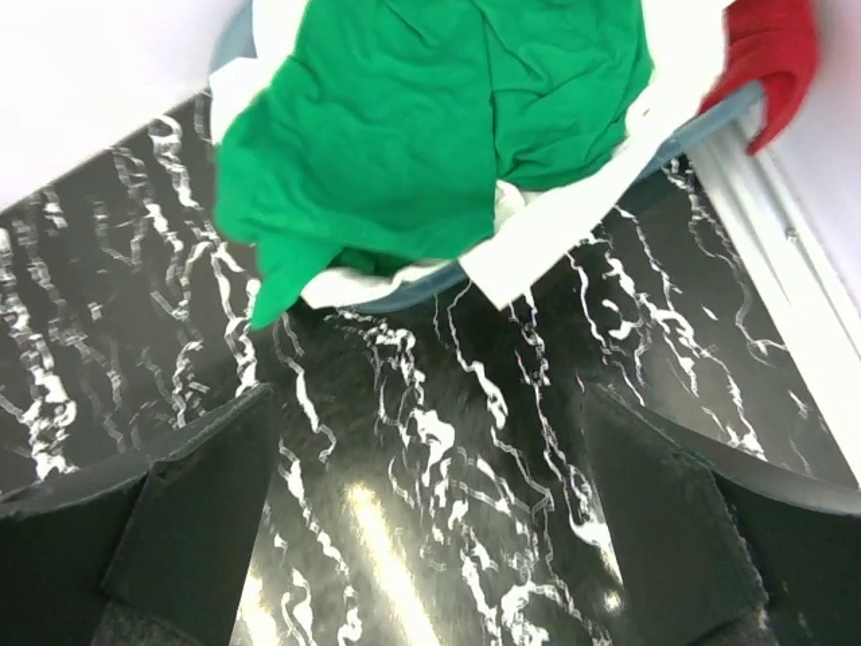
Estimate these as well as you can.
- sideways move needed to align with the green cloth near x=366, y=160?
- Left 4.4 centimetres.
- Checking: how far is the green cloth from my camera right now?
- Approx. 35.2 centimetres.
